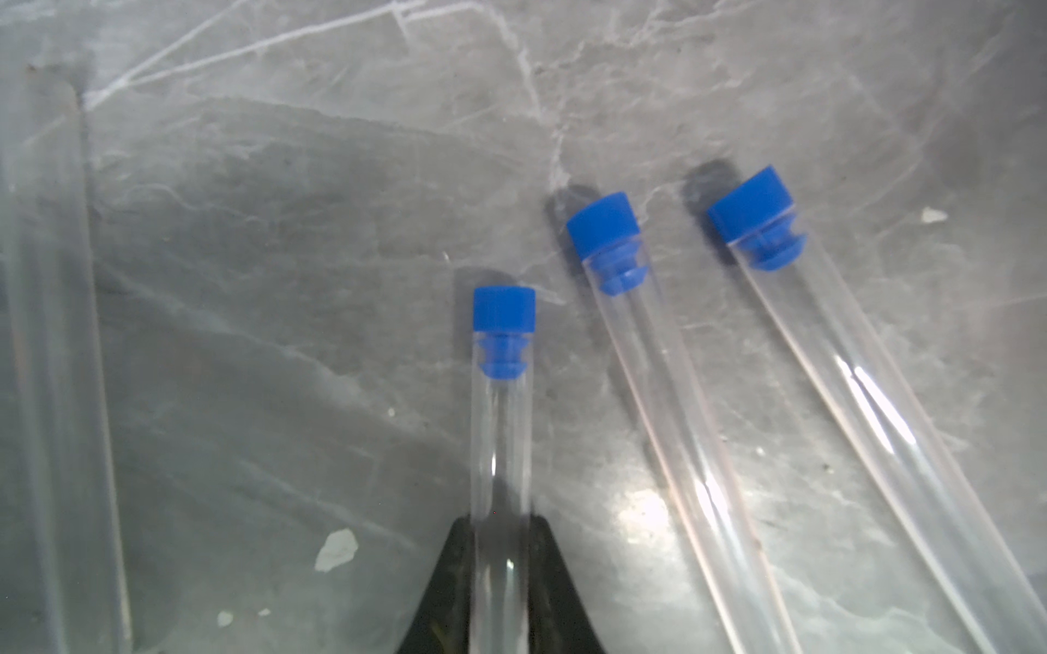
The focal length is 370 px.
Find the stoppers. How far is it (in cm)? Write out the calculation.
Position in the image: (603, 223)
Edges: (592, 203), (630, 290)
Apparent size = sqrt((630 - 592)**2 + (290 - 203)**2) = 95 px
True size ~ 2.1 cm
Depth = focal length * true size / apparent size = 370 * 2.1 / 95 = 8.2 cm
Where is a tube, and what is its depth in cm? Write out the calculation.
Position in the image: (867, 396)
Edges: (851, 444), (918, 402)
Apparent size = sqrt((918 - 851)**2 + (444 - 402)**2) = 79 px
True size ~ 1.9 cm
Depth = focal length * true size / apparent size = 370 * 1.9 / 79 = 8.9 cm
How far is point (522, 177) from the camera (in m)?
0.094
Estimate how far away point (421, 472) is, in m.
0.096
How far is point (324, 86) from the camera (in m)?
0.097
